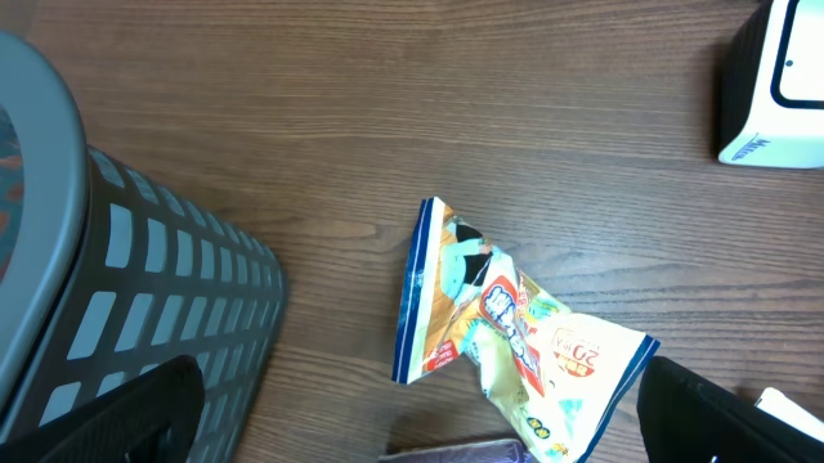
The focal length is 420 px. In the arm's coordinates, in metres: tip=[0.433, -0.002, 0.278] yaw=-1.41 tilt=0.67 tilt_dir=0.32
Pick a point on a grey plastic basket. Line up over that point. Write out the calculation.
Grey plastic basket: pixel (142, 284)
Going straight down, the gripper lands at: (448, 339)
Gap right in the picture ≈ -0.130 m
Gap up in the picture ≈ 0.026 m
Picture right, in the arm's axes = (cos(yaw), sin(yaw)) = (cos(-1.41), sin(-1.41)) = (0.160, -0.987)
Picture up, in the arm's axes = (-sin(yaw), cos(yaw)) = (0.987, 0.160)
Move = gap right · picture right + gap up · picture up = -0.130 · (0.160, -0.987) + 0.026 · (0.987, 0.160) = (0.005, 0.132) m
New position = tip + move = (0.433, -0.002) + (0.005, 0.132) = (0.438, 0.130) m
Distance to move = √(0.005² + 0.132²) = 0.132 m
Lined up already (within 0.02 m)? 0.132 ≥ 0.02, so no
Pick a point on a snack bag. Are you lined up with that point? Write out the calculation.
Snack bag: pixel (561, 360)
Going straight down, the gripper lands at: (448, 339)
Gap right in the picture ≈ 0.084 m
Gap up in the picture ≈ -0.016 m
Picture right, in the arm's axes = (cos(yaw), sin(yaw)) = (cos(-1.41), sin(-1.41)) = (0.160, -0.987)
Picture up, in the arm's axes = (-sin(yaw), cos(yaw)) = (0.987, 0.160)
Move = gap right · picture right + gap up · picture up = 0.084 · (0.160, -0.987) + (-0.016) · (0.987, 0.160) = (-0.002, -0.085) m
New position = tip + move = (0.433, -0.002) + (-0.002, -0.085) = (0.431, -0.087) m
Distance to move = √((-0.002)² + (-0.085)²) = 0.085 m
Lined up (within 0.02 m)? 0.085 ≥ 0.02, so no
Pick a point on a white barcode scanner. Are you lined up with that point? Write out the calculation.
White barcode scanner: pixel (770, 135)
Going straight down, the gripper lands at: (448, 339)
Gap right in the picture ≈ 0.237 m
Gap up in the picture ≈ 0.149 m
Picture right, in the arm's axes = (cos(yaw), sin(yaw)) = (cos(-1.41), sin(-1.41)) = (0.160, -0.987)
Picture up, in the arm's axes = (-sin(yaw), cos(yaw)) = (0.987, 0.160)
Move = gap right · picture right + gap up · picture up = 0.237 · (0.160, -0.987) + 0.149 · (0.987, 0.160) = (0.185, -0.210) m
New position = tip + move = (0.433, -0.002) + (0.185, -0.210) = (0.618, -0.212) m
Distance to move = √(0.185² + (-0.210)²) = 0.280 m
Lined up (within 0.02 m)? 0.280 ≥ 0.02, so no
